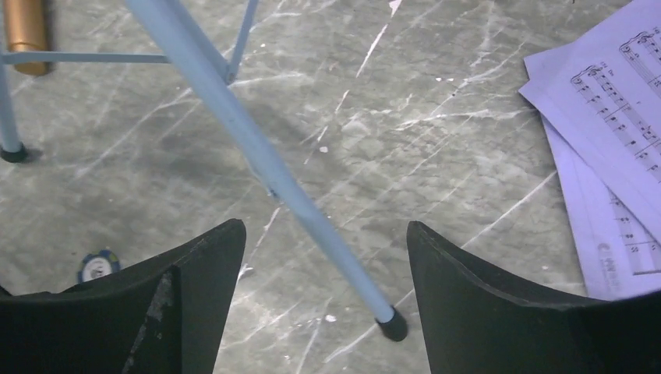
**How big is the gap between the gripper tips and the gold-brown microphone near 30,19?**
Around 42.5 cm

